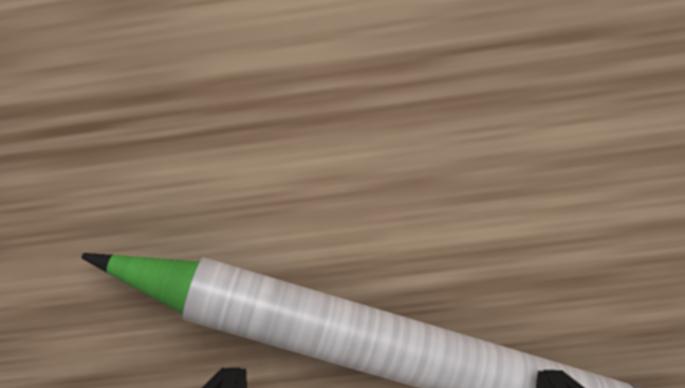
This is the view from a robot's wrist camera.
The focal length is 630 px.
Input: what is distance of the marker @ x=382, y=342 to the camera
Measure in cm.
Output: 14.0
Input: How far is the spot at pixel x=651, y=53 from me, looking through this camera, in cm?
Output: 13.2
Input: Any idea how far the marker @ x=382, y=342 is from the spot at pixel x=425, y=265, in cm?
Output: 2.1
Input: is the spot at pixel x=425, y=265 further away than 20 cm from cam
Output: No
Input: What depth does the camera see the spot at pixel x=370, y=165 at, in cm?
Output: 14.1
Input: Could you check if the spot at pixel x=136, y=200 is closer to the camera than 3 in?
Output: No
